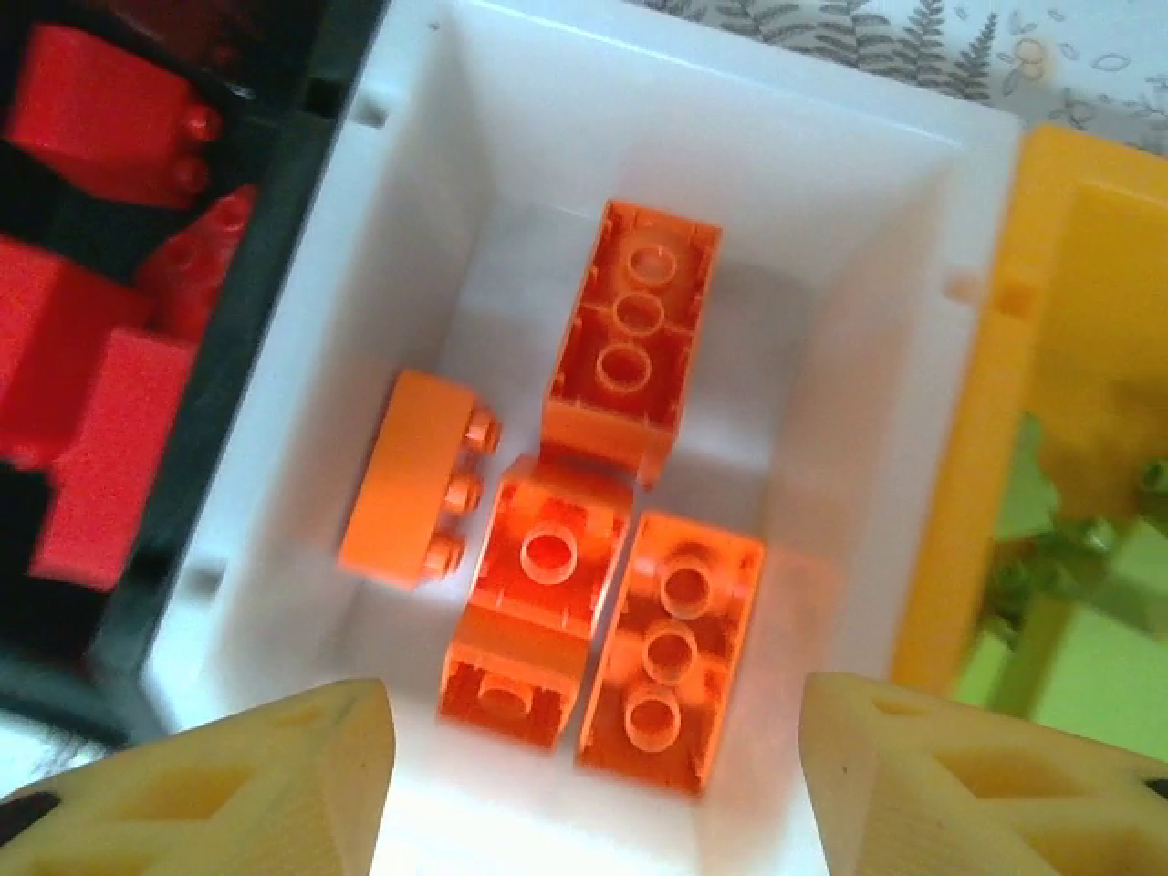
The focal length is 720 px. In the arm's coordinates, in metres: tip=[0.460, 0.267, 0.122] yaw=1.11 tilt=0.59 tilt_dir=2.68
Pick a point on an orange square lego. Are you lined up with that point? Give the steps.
Orange square lego: at (614, 402)
Where the gripper would land: (595, 637)
Error right in the image ≈ 0.006 m
Error up in the image ≈ 0.054 m
Image right, in the arm's axes = (cos(yaw), sin(yaw)) = (cos(1.11), sin(1.11)) = (0.445, 0.896)
Image up, in the arm's axes = (-sin(yaw), cos(yaw)) = (-0.896, 0.445)
Move = error right · image right + error up · image up = 0.006 · (0.445, 0.896) + 0.054 · (-0.896, 0.445) = (-0.046, 0.029) m
Target = tip + move = (0.460, 0.267) + (-0.046, 0.029) = (0.414, 0.296) m
Distance to move = √((-0.046)² + 0.029²) = 0.054 m
Lined up (within 0.02 m)? 0.054 ≥ 0.02, so no
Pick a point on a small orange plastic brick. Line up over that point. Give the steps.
Small orange plastic brick: at (659, 701)
Where the gripper would land: (595, 637)
Error right in the image ≈ 0.016 m
Error up in the image ≈ -0.017 m
Image right, in the arm's axes = (cos(yaw), sin(yaw)) = (cos(1.11), sin(1.11)) = (0.445, 0.896)
Image up, in the arm's axes = (-sin(yaw), cos(yaw)) = (-0.896, 0.445)
Move = error right · image right + error up · image up = 0.016 · (0.445, 0.896) + (-0.017) · (-0.896, 0.445) = (0.022, 0.007) m
Target = tip + move = (0.460, 0.267) + (0.022, 0.007) = (0.482, 0.274) m
Distance to move = √(0.022² + 0.007²) = 0.023 m
Lined up already (within 0.02 m)? 0.023 ≥ 0.02, so no
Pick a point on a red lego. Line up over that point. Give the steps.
Red lego: at (115, 123)
Where the gripper would land: (595, 637)
Error right in the image ≈ -0.123 m
Error up in the image ≈ 0.132 m
Image right, in the arm's axes = (cos(yaw), sin(yaw)) = (cos(1.11), sin(1.11)) = (0.445, 0.896)
Image up, in the arm's axes = (-sin(yaw), cos(yaw)) = (-0.896, 0.445)
Move = error right · image right + error up · image up = -0.123 · (0.445, 0.896) + 0.132 · (-0.896, 0.445) = (-0.173, -0.051) m
Target = tip + move = (0.460, 0.267) + (-0.173, -0.051) = (0.287, 0.216) m
Distance to move = √((-0.173)² + (-0.051)²) = 0.180 m
Lined up already (within 0.02 m)? 0.180 ≥ 0.02, so no
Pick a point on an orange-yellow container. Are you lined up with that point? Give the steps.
Orange-yellow container: at (1072, 333)
Where the gripper would land: (595, 637)
Error right in the image ≈ 0.124 m
Error up in the image ≈ 0.073 m
Image right, in the arm's axes = (cos(yaw), sin(yaw)) = (cos(1.11), sin(1.11)) = (0.445, 0.896)
Image up, in the arm's axes = (-sin(yaw), cos(yaw)) = (-0.896, 0.445)
Move = error right · image right + error up · image up = 0.124 · (0.445, 0.896) + 0.073 · (-0.896, 0.445) = (-0.010, 0.144) m
Target = tip + move = (0.460, 0.267) + (-0.010, 0.144) = (0.450, 0.411) m
Distance to move = √((-0.010)² + 0.144²) = 0.144 m
Lined up (within 0.02 m)? 0.144 ≥ 0.02, so no
